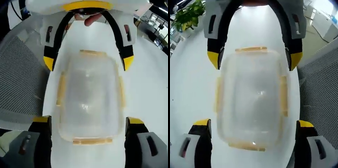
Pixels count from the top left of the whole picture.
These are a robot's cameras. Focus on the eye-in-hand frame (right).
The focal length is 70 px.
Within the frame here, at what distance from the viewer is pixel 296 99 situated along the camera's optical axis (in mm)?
162

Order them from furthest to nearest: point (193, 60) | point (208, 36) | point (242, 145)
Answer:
point (193, 60), point (242, 145), point (208, 36)

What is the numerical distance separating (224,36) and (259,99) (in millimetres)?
147

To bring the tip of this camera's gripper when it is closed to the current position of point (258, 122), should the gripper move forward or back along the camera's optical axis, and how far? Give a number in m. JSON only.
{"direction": "forward", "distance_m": 0.037}

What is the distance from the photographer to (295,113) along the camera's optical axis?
15.3cm

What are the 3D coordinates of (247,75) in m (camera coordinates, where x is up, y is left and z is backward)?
(0.022, 0.016, -0.193)

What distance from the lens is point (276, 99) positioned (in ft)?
0.553

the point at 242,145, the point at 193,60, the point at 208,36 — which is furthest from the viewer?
the point at 193,60

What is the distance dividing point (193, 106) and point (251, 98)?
22.1 cm

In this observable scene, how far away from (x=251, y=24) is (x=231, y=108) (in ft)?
1.135

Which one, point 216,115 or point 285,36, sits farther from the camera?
point 216,115

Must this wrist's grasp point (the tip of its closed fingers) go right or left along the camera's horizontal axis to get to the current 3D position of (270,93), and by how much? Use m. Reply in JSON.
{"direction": "right", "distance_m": 0.041}

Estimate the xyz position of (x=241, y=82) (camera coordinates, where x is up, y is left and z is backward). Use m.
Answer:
(0.004, 0.033, -0.190)

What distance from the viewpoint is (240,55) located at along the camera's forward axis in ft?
0.699

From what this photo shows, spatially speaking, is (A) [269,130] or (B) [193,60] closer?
(A) [269,130]

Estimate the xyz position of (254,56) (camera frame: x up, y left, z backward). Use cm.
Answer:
(8.1, -0.2, -20.6)

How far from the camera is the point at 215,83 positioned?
0.200 m

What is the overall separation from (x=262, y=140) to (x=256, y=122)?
0.055 m

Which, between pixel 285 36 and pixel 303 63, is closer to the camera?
pixel 285 36

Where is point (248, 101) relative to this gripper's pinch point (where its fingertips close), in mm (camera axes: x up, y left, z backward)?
(12, 13, -53)

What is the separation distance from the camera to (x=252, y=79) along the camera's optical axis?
18.8cm

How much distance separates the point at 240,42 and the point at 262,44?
7.6 cm

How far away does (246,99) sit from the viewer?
0.178 metres

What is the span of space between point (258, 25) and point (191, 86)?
37.5 centimetres

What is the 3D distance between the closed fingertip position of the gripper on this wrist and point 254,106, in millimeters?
48

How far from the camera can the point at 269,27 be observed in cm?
23.9

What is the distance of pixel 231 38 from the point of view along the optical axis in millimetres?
243
